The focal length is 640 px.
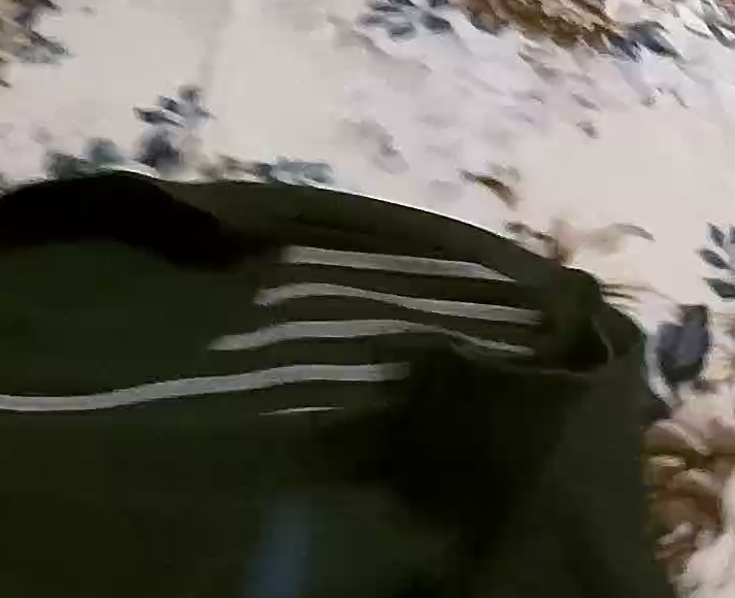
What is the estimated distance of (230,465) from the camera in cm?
24.4

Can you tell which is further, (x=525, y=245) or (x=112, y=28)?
(x=112, y=28)

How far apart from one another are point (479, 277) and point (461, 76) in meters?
0.182

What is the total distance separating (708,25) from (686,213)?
33.9cm

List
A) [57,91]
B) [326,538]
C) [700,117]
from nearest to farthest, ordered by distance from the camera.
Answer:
[326,538], [57,91], [700,117]

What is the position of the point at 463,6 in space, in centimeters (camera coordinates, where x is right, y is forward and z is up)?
(7.3, 47.2, 24.0)

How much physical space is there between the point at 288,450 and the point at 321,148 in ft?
0.590

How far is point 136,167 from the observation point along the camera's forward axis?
33.4cm

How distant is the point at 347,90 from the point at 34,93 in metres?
0.212

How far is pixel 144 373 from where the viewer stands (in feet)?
0.838

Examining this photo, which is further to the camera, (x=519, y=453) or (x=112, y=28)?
(x=112, y=28)

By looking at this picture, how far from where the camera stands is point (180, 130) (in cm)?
35.5

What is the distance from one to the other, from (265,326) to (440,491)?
10.3 cm

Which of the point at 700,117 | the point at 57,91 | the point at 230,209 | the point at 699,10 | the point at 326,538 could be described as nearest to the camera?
the point at 326,538

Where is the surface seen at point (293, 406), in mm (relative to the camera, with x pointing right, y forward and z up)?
(-31, 261, -45)

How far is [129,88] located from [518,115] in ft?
0.833

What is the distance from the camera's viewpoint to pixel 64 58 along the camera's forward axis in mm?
387

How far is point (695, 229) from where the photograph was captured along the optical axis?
0.353 meters

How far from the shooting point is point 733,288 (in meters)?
0.328

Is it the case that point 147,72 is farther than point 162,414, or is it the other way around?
point 147,72

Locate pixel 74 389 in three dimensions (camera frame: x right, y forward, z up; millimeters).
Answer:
(-126, 248, -37)

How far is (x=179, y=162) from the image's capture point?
1.112 feet

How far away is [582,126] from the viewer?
1.299 ft
